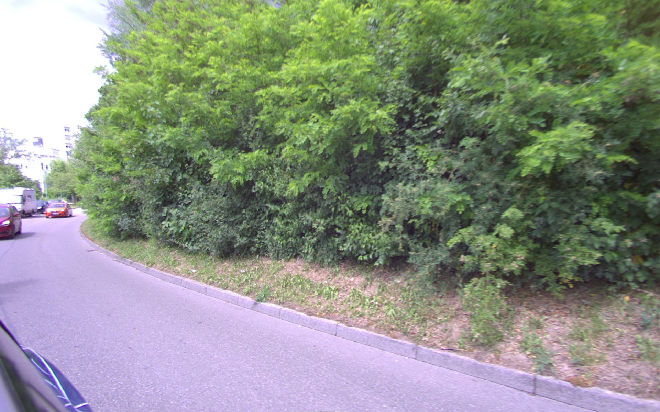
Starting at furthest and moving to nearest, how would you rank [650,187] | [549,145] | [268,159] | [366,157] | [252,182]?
[252,182] > [268,159] > [366,157] > [650,187] > [549,145]

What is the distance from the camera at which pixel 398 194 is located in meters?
4.11

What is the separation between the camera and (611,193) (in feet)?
9.92

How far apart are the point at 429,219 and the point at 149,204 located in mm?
7329

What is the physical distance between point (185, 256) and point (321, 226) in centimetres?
440

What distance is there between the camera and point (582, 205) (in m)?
2.94

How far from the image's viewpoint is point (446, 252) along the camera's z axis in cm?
419

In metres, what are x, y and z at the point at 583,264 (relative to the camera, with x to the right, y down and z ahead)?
(2.17, 0.49, 2.88)

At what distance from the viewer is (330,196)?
4.80 m

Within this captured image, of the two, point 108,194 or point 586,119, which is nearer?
point 586,119

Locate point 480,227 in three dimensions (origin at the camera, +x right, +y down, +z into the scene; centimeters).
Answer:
(148, 21, 327)

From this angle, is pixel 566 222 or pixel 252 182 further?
pixel 252 182

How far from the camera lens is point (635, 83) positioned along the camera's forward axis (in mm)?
2524

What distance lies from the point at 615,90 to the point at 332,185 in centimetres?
310

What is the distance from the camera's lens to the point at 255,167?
5.86 m

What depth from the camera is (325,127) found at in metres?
4.29

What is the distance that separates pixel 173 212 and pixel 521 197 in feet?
23.3

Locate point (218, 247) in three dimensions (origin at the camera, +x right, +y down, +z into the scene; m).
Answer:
(-2.11, 0.83, 6.78)

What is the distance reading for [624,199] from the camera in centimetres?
303

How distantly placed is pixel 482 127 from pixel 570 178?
2.89ft

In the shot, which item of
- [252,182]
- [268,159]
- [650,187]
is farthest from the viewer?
[252,182]

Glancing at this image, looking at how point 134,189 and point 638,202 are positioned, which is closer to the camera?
point 638,202

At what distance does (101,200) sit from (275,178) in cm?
932
